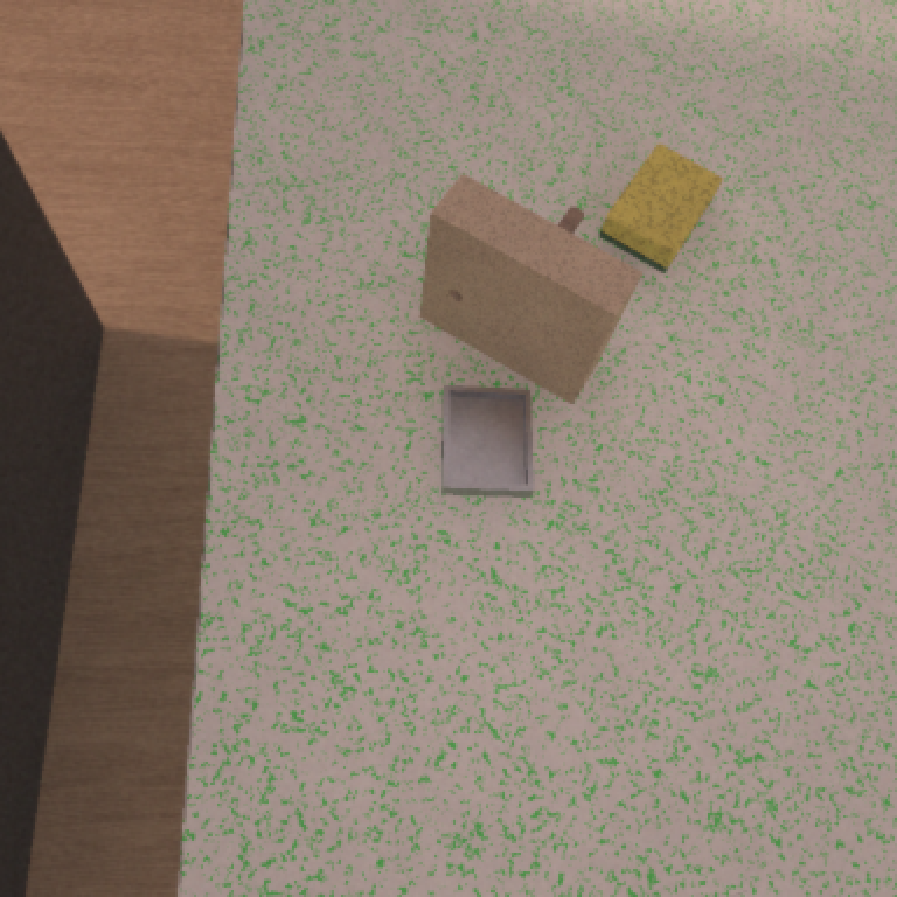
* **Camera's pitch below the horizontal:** 65°
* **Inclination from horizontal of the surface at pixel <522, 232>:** 0°
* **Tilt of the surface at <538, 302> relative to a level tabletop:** 90°
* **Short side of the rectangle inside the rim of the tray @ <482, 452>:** 5 centimetres
